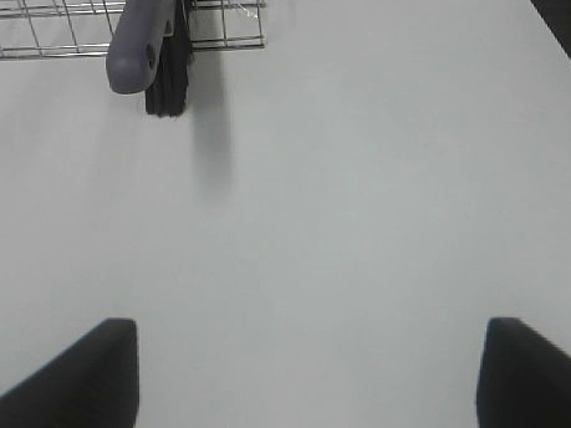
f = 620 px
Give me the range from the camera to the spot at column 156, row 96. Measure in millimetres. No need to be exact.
556
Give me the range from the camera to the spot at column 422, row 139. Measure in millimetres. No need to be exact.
529
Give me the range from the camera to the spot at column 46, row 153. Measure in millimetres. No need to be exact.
533
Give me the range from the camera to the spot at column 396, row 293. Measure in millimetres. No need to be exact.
423
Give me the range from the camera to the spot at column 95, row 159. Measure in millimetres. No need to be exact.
526
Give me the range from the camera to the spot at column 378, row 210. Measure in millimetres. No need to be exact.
476
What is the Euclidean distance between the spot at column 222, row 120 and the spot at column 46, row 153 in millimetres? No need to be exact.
149
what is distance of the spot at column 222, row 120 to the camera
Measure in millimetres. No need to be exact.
557
